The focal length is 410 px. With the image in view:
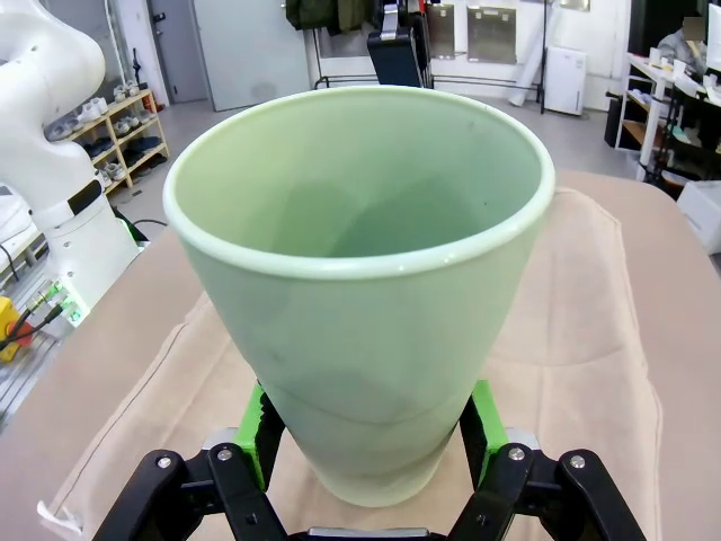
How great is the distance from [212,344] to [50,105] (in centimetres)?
38.3

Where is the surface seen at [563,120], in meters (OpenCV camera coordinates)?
(1.664, -1.347, 2.975)

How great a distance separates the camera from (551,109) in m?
3.141

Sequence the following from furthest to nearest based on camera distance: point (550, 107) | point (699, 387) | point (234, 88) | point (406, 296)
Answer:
point (234, 88)
point (550, 107)
point (699, 387)
point (406, 296)

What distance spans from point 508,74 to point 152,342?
3762mm

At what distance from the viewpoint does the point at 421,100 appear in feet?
0.330

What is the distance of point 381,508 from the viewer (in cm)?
18.3

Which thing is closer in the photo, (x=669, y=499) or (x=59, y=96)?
(x=669, y=499)

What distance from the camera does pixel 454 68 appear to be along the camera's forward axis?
10.812ft

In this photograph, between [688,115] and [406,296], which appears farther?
[688,115]

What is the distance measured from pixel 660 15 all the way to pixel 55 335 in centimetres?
427.3

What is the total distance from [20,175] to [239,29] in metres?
3.694

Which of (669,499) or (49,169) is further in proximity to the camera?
(49,169)

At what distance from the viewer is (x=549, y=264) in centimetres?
30.8

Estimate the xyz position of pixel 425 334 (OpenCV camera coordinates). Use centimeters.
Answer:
(1.0, 0.9, 6.5)

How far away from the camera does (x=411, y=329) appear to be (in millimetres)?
63

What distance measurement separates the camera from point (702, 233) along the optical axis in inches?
59.01

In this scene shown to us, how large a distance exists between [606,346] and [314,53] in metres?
3.868

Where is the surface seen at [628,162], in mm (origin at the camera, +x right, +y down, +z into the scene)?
(1824, -817, 2353)

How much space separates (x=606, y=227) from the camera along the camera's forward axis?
0.348 meters

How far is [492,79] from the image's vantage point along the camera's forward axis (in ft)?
10.733

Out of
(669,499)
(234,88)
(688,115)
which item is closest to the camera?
(669,499)

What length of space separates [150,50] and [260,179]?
17.241 ft
